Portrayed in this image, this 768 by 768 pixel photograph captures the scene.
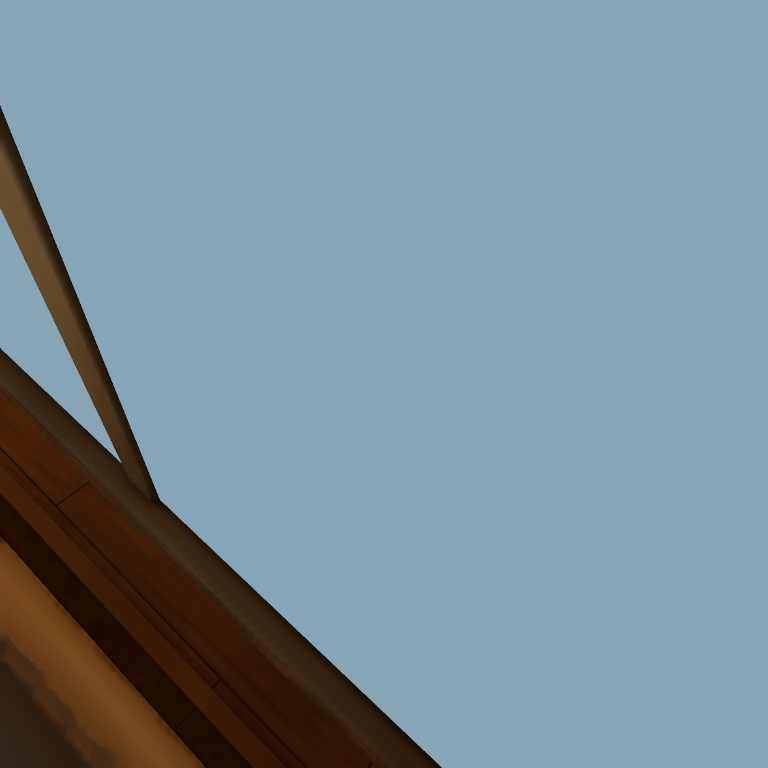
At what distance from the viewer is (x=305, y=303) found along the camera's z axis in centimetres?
12.7

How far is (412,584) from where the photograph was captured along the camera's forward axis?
0.186 m

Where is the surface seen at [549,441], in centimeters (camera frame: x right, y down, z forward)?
(3.2, 1.1, 10.2)

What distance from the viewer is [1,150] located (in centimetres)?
18.0

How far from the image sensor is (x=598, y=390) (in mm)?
88

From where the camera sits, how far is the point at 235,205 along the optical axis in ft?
0.400

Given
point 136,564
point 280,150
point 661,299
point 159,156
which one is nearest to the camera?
point 661,299

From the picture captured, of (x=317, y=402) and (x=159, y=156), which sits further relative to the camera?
(x=317, y=402)

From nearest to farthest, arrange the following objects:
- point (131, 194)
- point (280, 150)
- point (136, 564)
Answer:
point (280, 150), point (131, 194), point (136, 564)

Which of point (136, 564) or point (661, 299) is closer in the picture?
point (661, 299)

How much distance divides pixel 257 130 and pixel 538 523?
10.2cm

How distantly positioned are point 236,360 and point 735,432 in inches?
5.37

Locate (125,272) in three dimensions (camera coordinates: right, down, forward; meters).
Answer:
(-0.091, -0.039, 0.186)

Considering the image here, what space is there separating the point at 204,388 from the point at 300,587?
0.138 metres

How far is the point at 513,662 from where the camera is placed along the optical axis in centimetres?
17.1

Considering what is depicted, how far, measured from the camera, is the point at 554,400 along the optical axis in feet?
0.313

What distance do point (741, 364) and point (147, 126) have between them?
0.431 feet

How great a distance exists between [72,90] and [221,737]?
1339 mm

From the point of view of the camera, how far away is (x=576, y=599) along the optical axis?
0.127 m

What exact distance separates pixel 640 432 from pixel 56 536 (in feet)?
4.836

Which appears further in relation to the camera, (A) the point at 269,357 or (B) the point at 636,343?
(A) the point at 269,357

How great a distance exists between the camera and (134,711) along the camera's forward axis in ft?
2.555

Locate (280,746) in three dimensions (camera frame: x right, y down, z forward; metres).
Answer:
(-0.225, 0.787, 1.151)
